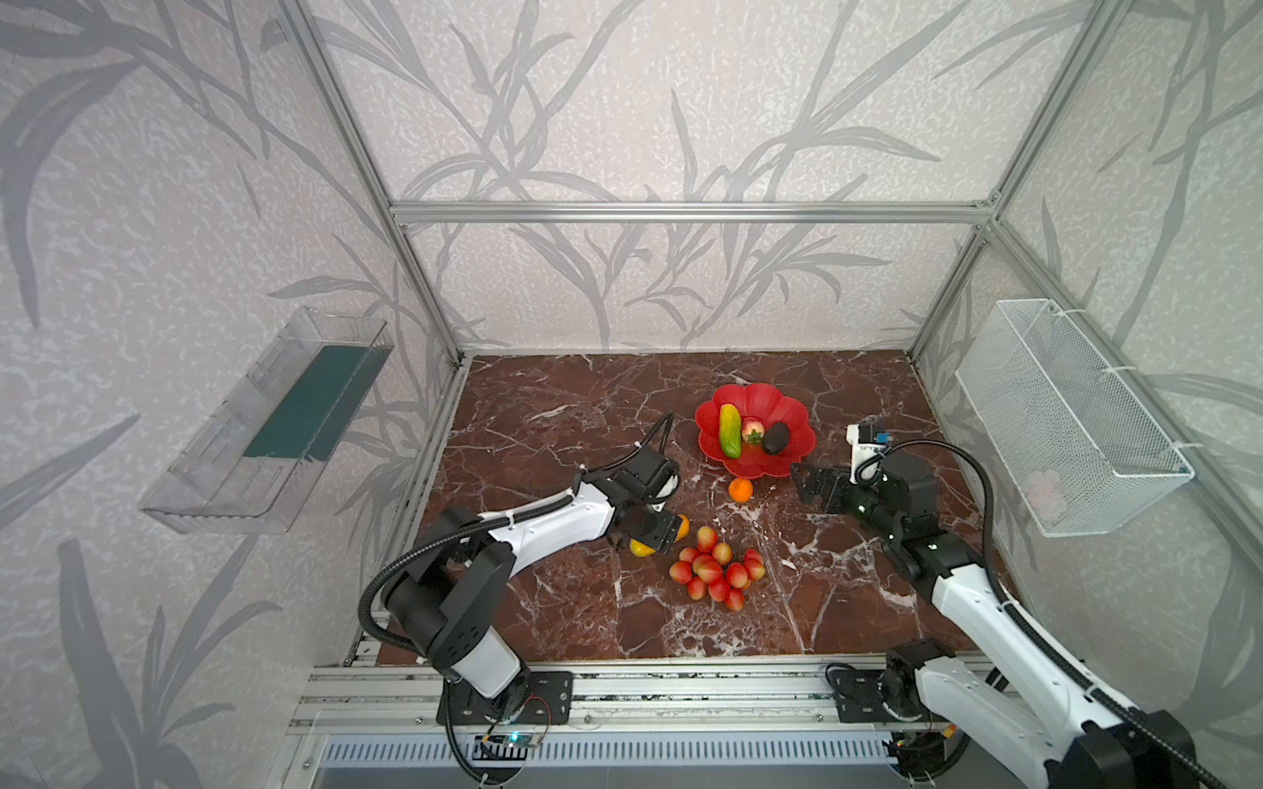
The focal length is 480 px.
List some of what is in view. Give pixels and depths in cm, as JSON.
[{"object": "pink object in basket", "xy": [1042, 491], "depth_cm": 75.3}, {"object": "white wire mesh basket", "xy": [1072, 463], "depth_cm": 78.8}]
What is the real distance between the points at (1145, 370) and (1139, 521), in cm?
21.7
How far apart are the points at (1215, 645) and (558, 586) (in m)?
0.921
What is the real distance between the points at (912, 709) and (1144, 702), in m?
0.337
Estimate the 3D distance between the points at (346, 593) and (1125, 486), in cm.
119.9
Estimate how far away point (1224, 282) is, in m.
0.600
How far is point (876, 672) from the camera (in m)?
0.775
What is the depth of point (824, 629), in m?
0.826
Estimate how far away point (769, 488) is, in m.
0.998
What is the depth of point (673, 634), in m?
0.820
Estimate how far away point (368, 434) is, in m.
0.932
